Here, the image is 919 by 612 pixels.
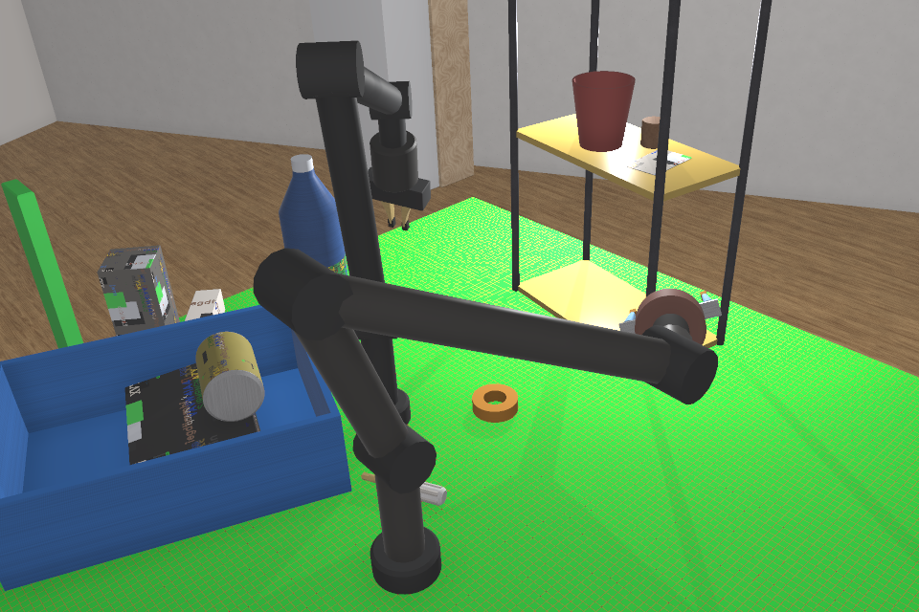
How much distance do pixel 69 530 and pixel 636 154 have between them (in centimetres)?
87.1

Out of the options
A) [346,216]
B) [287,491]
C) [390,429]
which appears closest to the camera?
[390,429]

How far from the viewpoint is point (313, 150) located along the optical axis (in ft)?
14.832

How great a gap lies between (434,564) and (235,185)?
3.525 m

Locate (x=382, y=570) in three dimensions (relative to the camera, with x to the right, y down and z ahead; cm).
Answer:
(-8.2, 28.3, 90.6)

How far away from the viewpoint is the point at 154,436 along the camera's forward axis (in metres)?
1.069

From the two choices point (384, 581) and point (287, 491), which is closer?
point (384, 581)

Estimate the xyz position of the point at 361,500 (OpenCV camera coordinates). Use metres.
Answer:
(-0.121, 0.240, 1.044)

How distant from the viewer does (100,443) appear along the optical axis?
3.797 ft

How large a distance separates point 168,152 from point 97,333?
72.69 inches

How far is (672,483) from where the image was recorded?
3.429 feet

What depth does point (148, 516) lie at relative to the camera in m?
0.968

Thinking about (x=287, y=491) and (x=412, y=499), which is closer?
(x=412, y=499)

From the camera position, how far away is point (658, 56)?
11.936 feet

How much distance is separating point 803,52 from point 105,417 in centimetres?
314.0

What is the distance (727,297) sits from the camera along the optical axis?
49.29 inches

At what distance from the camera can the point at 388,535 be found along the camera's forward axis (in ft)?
2.943
